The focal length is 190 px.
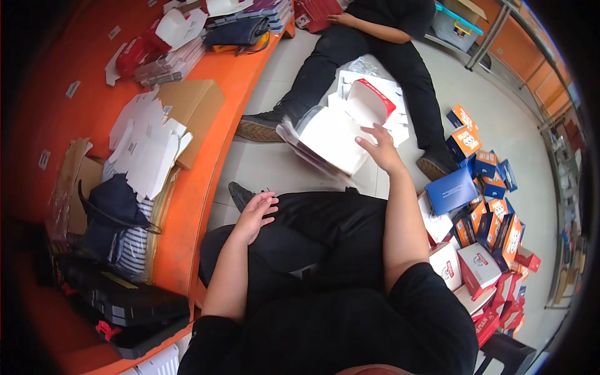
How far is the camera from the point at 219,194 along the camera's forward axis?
0.64 metres

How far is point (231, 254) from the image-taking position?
13.76 inches

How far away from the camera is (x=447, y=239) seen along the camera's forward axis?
1.720 feet

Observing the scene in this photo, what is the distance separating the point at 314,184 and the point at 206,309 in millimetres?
506

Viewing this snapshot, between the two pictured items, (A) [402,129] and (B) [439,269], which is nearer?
(B) [439,269]

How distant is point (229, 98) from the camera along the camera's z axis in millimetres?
540

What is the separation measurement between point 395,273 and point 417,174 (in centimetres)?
51.0

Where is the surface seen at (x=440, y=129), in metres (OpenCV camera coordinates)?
(0.595, -0.275, 0.623)

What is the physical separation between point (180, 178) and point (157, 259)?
24.9 cm

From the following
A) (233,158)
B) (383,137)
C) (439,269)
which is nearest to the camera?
(383,137)

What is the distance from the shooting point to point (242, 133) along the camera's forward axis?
2.088 feet

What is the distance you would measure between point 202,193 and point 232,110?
267mm

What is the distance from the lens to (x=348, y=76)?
767 millimetres

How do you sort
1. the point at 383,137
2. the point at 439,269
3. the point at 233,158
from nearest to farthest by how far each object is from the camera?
the point at 383,137, the point at 439,269, the point at 233,158

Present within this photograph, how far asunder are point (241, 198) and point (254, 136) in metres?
0.23

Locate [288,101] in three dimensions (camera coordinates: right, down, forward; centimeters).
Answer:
(-4.2, -34.7, 66.8)

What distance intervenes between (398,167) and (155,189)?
53.6 centimetres

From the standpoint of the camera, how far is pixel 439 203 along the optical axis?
487 mm

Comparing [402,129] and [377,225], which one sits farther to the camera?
[402,129]

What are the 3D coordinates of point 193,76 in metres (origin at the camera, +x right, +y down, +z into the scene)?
(-0.440, -0.484, 0.595)

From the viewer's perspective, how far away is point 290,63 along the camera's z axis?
0.80m

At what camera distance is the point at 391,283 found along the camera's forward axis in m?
0.29

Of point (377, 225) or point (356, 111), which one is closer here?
point (377, 225)
